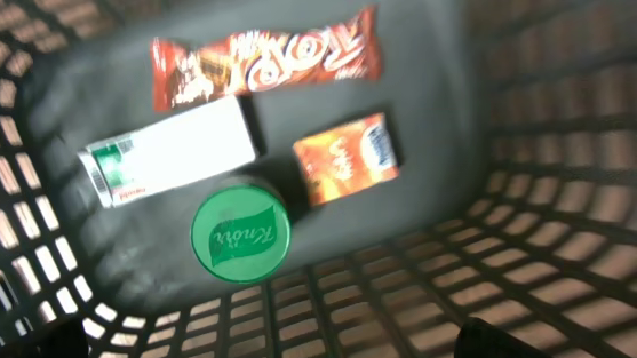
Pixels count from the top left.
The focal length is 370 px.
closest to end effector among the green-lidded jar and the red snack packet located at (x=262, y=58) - the green-lidded jar
